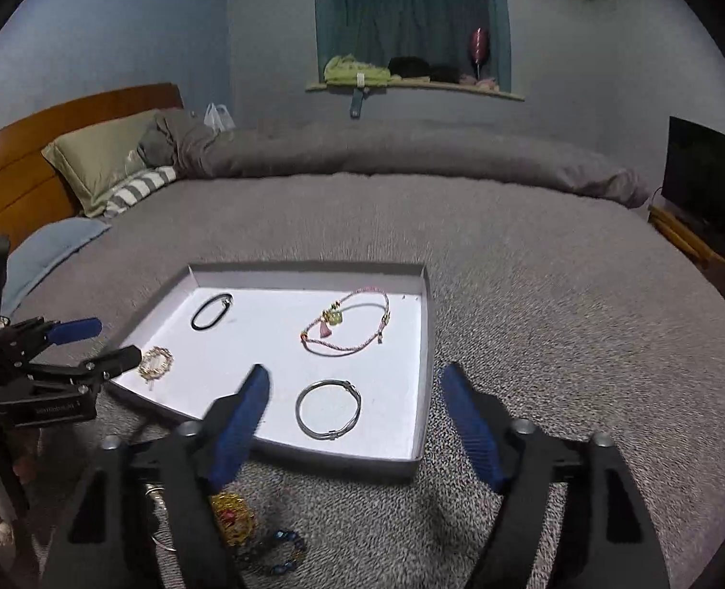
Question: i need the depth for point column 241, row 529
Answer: I'd say 11.8 cm.

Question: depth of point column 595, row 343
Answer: Around 21.7 cm.

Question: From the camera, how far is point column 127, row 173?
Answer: Depth: 78.1 cm.

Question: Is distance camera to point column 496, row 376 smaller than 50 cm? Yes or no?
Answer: yes

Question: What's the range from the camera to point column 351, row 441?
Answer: 17.3 cm or so.

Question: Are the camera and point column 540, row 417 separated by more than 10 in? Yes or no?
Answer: no

